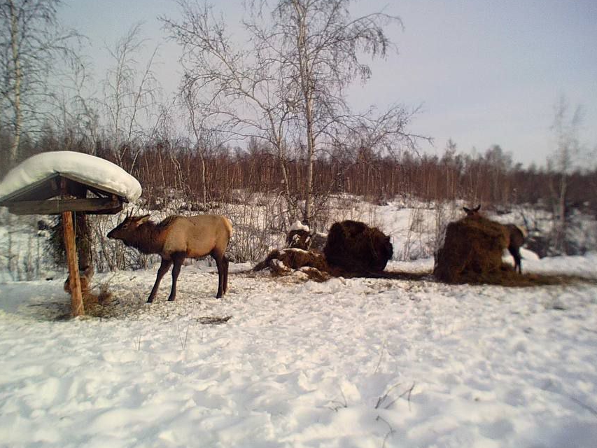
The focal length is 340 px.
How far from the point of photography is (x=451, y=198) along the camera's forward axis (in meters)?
15.2

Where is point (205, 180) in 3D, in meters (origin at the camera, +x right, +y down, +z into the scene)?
(-3.06, -1.47, 11.03)

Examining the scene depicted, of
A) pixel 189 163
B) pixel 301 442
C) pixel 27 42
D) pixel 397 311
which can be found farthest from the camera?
pixel 189 163

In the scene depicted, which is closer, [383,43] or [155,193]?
[383,43]

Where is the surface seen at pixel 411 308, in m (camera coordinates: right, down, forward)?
(1.84, 1.35, 5.62)

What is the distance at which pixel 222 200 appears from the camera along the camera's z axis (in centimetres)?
1124

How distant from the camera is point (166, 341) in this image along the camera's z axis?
4.33 metres

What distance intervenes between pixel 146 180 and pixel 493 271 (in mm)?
10544

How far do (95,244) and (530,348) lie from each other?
414 inches

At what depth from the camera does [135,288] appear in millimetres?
7374

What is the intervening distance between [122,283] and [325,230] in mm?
6121

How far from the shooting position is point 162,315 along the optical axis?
18.3 ft

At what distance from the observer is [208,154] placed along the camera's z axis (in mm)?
10768

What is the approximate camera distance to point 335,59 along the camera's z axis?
389 inches

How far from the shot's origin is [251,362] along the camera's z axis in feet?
12.1

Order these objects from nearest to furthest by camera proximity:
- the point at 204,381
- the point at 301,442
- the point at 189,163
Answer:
the point at 301,442 < the point at 204,381 < the point at 189,163

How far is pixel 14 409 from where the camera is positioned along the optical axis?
8.71 ft

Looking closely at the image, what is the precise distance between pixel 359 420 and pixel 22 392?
2751 mm

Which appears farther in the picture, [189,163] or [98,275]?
[189,163]

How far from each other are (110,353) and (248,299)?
9.94ft

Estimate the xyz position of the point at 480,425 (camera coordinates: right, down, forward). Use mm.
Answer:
(1249, 1367, 2416)

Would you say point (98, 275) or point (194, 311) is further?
point (98, 275)

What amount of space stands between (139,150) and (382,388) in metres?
10.1
